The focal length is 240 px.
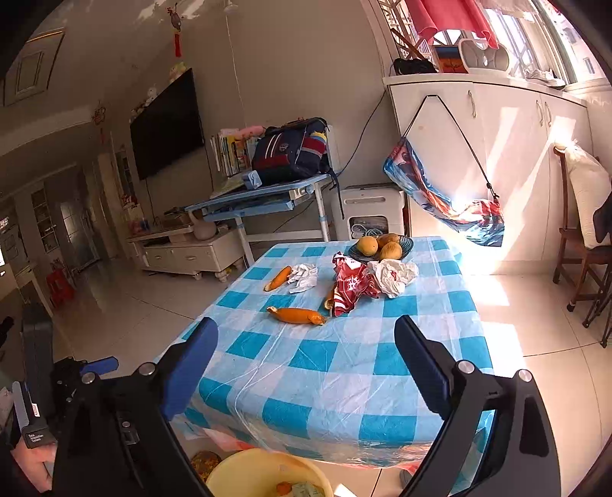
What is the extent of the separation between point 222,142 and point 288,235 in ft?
2.351

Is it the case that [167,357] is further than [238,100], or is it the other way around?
[238,100]

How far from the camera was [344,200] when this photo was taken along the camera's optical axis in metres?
1.081

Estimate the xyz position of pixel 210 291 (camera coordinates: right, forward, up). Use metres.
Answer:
(-0.631, 1.455, -0.229)

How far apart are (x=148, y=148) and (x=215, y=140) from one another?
113.8cm

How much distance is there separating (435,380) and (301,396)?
20.2 cm

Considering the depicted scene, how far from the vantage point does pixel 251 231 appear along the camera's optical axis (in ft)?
5.519

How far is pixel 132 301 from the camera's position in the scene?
5.051ft

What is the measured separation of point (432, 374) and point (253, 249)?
1731 mm

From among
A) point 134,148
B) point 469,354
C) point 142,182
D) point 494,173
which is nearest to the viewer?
point 469,354

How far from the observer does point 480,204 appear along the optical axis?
2.601ft

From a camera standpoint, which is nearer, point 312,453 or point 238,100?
point 312,453

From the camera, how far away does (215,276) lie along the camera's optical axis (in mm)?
1651

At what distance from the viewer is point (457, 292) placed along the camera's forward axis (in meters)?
0.323

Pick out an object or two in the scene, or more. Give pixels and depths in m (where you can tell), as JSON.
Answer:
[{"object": "backpack", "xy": [290, 153], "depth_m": 0.894}, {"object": "wooden chair", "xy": [581, 248]}, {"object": "white plastic bag", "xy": [394, 276], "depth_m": 0.383}, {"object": "white appliance", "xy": [367, 214], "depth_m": 1.070}]

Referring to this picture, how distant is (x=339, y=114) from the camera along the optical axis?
111.7 cm

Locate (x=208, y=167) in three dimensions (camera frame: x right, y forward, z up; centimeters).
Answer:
(-76.3, 163.3, 69.2)

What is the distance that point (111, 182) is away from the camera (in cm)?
272.7
